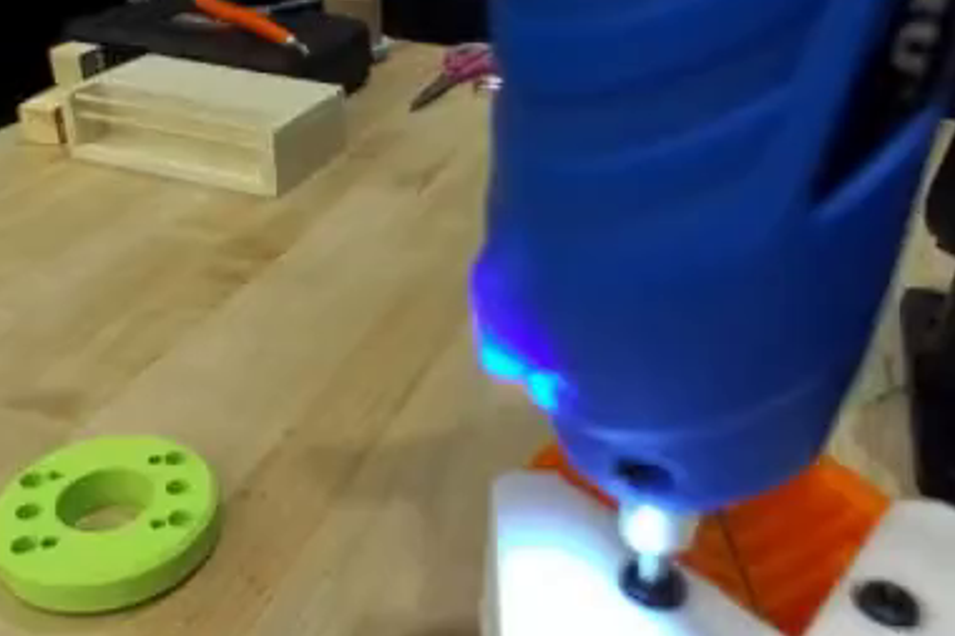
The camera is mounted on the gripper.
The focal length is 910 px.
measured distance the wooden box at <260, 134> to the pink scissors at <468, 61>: 14.0 in.
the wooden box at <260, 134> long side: 8.4 in.
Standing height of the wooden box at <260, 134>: 2.1 in.
